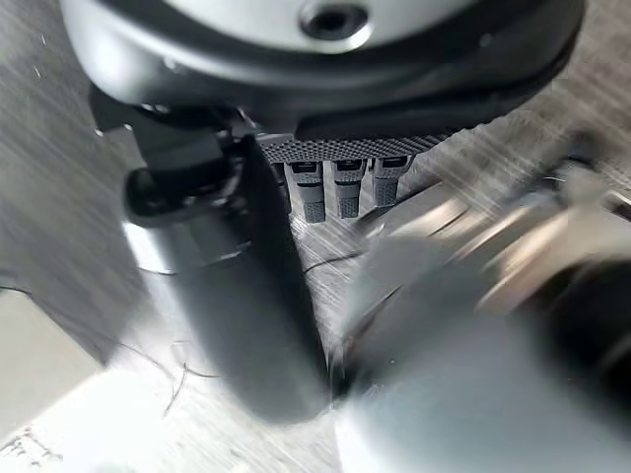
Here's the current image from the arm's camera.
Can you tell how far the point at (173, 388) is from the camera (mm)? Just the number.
1103

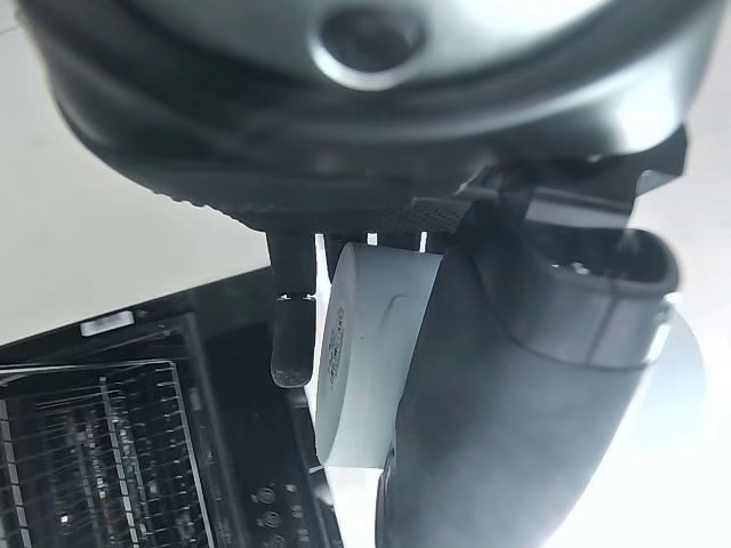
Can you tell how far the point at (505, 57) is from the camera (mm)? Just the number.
42

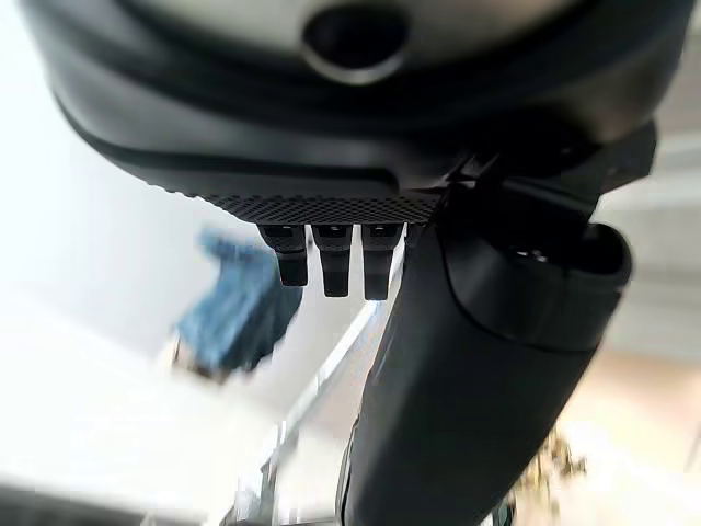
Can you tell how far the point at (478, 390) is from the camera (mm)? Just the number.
63

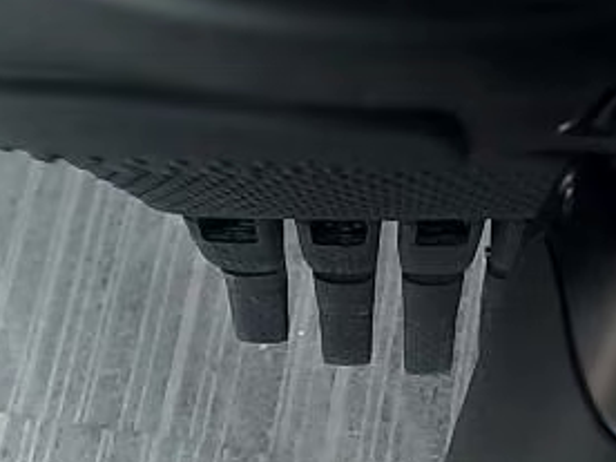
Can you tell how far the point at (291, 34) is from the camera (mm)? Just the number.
55

